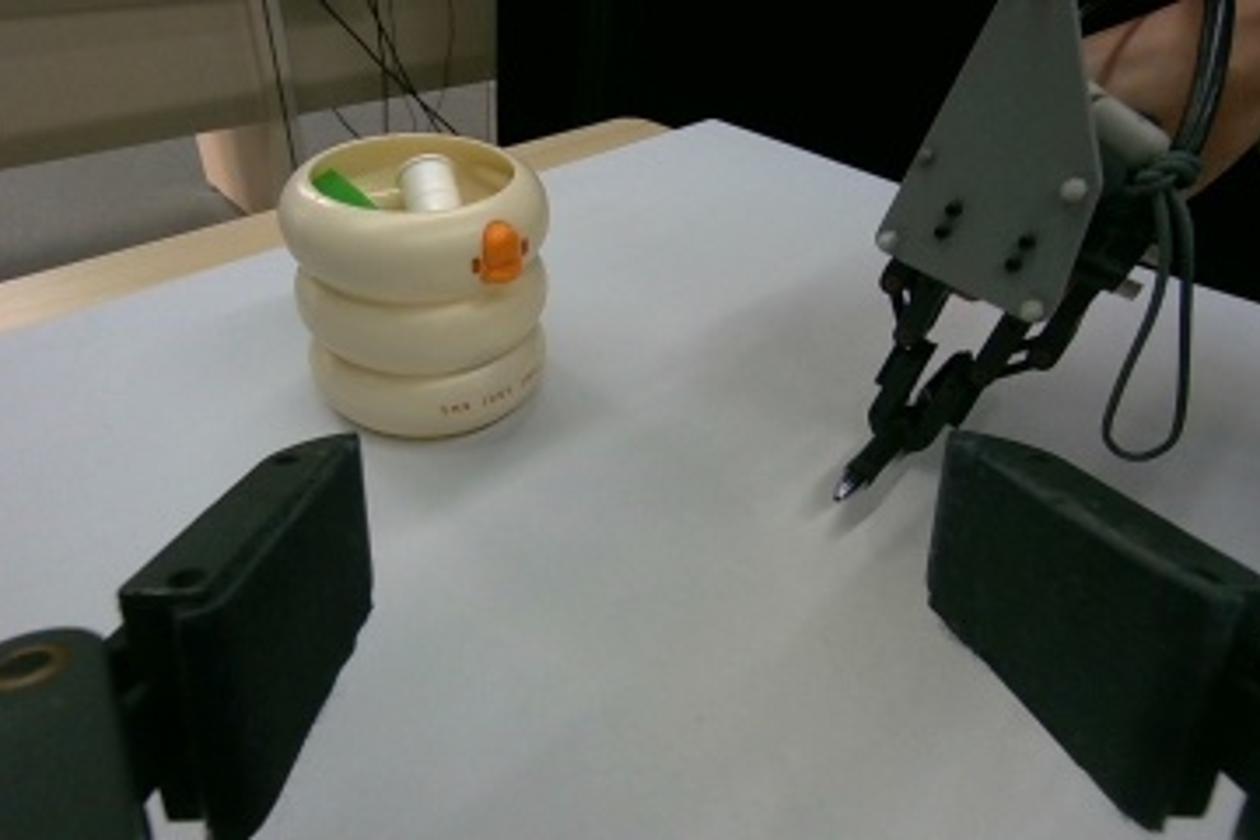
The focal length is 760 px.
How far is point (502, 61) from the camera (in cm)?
143.5
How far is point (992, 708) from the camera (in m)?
0.24
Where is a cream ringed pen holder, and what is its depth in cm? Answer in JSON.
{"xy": [372, 222], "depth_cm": 25.9}
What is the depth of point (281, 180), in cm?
174.5
